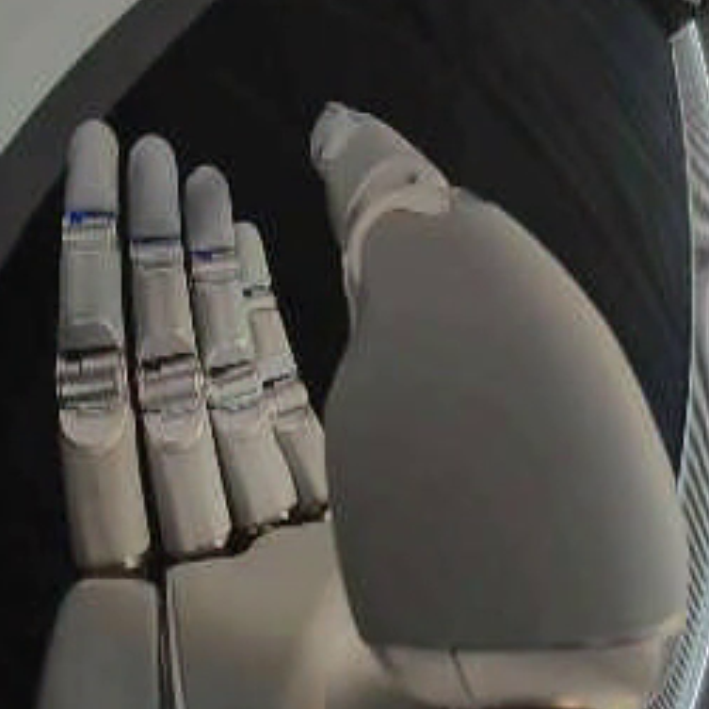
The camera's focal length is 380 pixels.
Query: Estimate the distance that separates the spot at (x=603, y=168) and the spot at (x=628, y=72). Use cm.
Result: about 73.3 cm
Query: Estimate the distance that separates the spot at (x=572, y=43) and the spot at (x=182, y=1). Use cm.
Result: about 137.7 cm
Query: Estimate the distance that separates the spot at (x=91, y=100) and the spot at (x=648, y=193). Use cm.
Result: about 162.1 cm
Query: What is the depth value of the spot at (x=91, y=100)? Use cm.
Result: about 22.2 cm
